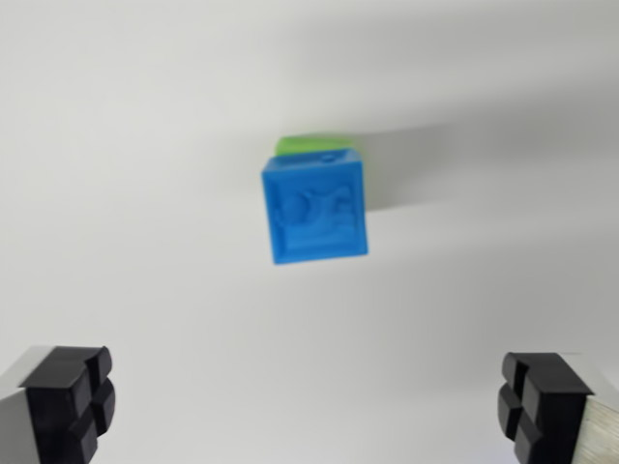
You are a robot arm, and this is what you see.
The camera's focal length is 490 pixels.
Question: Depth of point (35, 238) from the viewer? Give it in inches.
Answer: 15.0 inches, roughly.

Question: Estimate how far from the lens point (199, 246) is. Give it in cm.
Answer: Point (199, 246) sits about 38.1 centimetres away.

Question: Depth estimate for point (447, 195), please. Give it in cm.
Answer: Estimated at 36.7 centimetres.

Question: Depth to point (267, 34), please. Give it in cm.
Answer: About 33.6 centimetres.

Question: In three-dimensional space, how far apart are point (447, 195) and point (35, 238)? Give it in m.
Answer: Somewhere around 0.317 metres.

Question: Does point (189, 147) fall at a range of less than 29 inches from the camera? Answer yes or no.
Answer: yes

